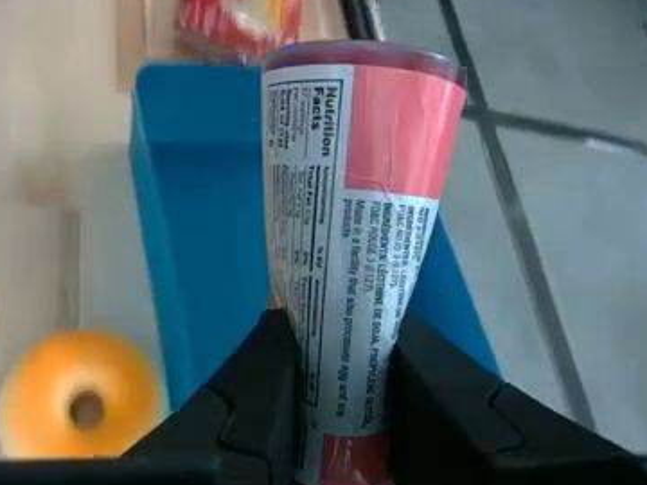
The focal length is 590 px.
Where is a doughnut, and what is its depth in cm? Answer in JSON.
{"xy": [81, 396], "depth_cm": 29.2}
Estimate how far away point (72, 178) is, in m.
0.37
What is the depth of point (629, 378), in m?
1.76
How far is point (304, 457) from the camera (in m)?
0.09
